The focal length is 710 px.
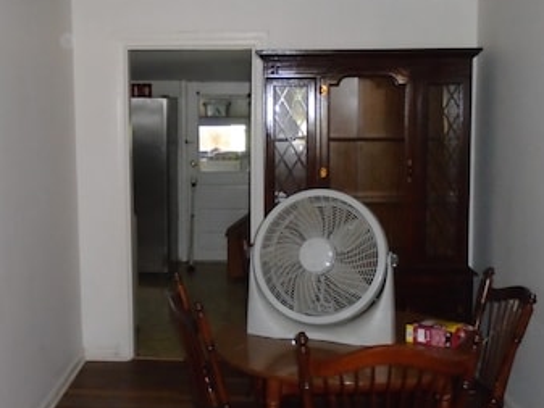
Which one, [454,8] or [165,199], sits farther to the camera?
[165,199]

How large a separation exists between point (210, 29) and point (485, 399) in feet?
8.24

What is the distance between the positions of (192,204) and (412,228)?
387 centimetres

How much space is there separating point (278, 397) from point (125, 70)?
2550mm

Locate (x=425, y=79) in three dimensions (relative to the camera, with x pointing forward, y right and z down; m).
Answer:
(3.82, 0.81, -0.66)

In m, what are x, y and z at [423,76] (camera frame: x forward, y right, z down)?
(3.82, 0.80, -0.67)

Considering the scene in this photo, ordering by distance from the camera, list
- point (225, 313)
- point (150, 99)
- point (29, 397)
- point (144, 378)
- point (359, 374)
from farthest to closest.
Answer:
1. point (150, 99)
2. point (225, 313)
3. point (144, 378)
4. point (29, 397)
5. point (359, 374)

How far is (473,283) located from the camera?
3.96 metres

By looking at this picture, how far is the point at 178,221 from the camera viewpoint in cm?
735

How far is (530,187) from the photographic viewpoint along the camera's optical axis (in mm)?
3369

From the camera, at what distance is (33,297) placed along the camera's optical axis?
3403 millimetres

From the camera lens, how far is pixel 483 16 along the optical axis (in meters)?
4.02

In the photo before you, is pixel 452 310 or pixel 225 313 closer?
pixel 452 310

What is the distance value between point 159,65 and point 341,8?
2378 millimetres

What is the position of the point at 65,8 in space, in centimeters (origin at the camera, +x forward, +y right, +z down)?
(398, -117, -111)

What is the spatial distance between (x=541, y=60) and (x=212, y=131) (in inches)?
178

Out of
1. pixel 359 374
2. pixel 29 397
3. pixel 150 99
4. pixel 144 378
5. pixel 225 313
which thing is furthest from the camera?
pixel 150 99

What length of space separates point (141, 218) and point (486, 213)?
11.5 ft

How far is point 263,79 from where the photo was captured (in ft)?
12.8

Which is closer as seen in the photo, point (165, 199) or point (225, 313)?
point (225, 313)

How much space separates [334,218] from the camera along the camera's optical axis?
8.26ft

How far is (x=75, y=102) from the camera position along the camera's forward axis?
13.7ft

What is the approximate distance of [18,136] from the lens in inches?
125
